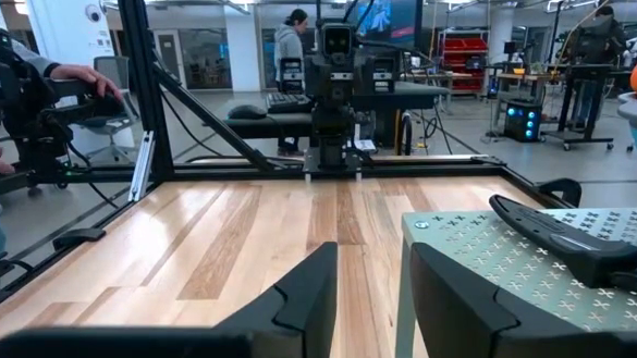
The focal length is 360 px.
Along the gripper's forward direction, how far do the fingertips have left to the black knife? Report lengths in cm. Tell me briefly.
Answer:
About 4.9 cm, forward only.
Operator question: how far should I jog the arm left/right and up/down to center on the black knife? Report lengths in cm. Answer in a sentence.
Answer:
Shift it 11.4 cm right and 3.2 cm down.
